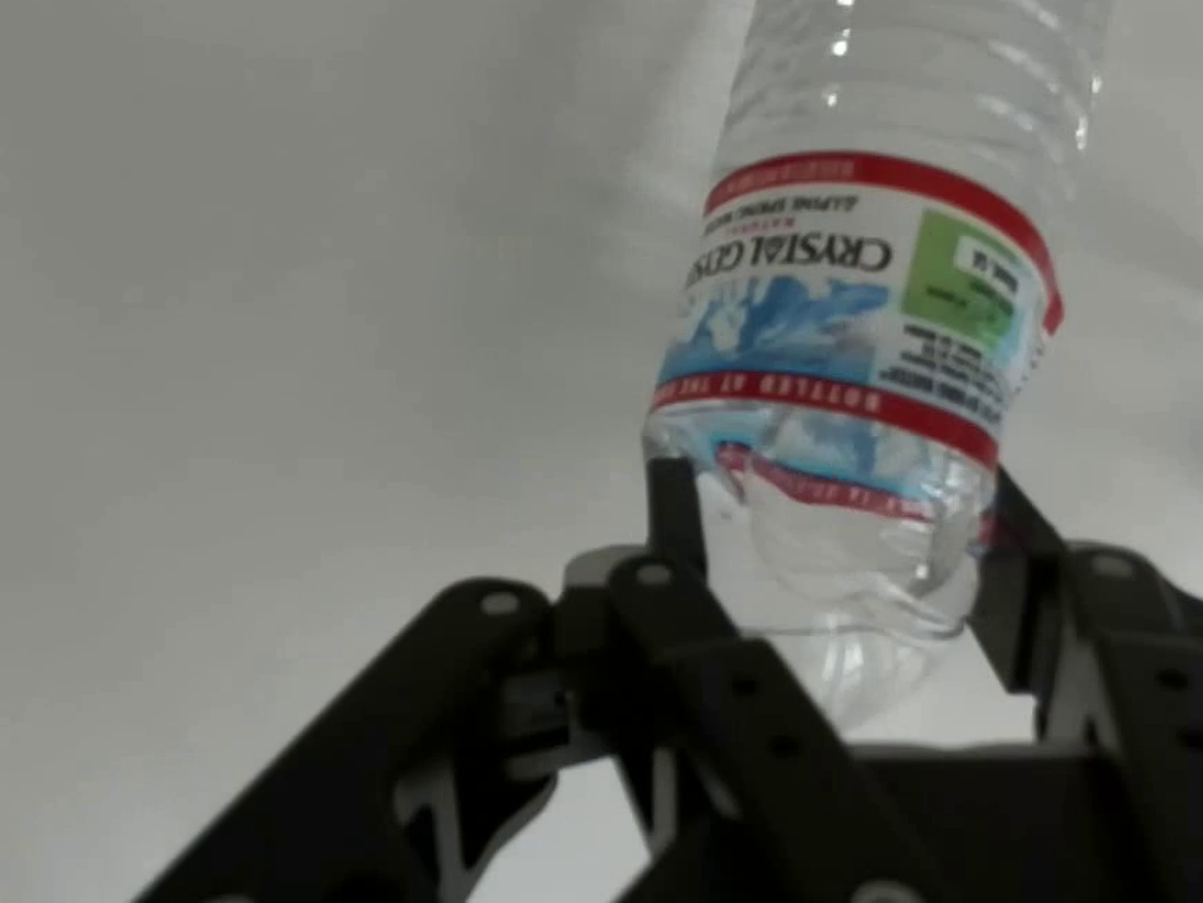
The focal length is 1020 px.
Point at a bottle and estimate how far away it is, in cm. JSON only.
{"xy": [870, 314], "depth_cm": 15.0}
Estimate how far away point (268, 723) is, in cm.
22.4
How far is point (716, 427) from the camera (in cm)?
15.7
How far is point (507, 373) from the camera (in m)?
0.233
